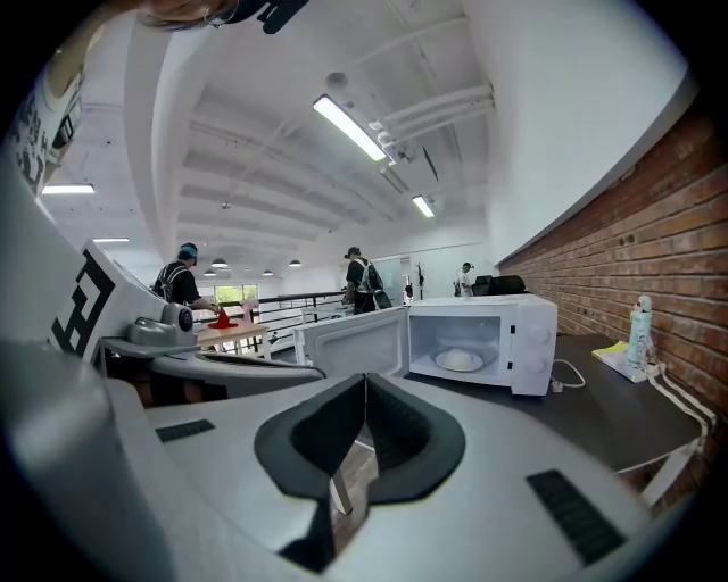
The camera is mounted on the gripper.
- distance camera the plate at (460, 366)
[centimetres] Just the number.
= 47
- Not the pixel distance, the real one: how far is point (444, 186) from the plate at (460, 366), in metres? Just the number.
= 3.90
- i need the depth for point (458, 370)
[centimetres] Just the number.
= 46
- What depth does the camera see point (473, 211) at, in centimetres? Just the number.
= 401
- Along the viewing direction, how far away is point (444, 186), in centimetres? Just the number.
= 318
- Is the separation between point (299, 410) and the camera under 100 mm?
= yes
